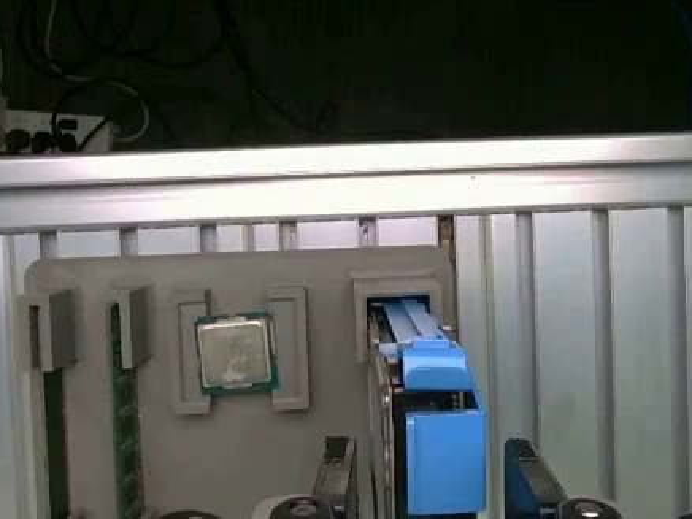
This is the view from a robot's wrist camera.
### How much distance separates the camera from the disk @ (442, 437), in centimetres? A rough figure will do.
16

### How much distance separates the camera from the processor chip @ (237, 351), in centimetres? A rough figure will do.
30

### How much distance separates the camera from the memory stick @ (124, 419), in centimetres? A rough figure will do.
29

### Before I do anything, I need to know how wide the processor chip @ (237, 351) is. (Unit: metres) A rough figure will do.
0.04

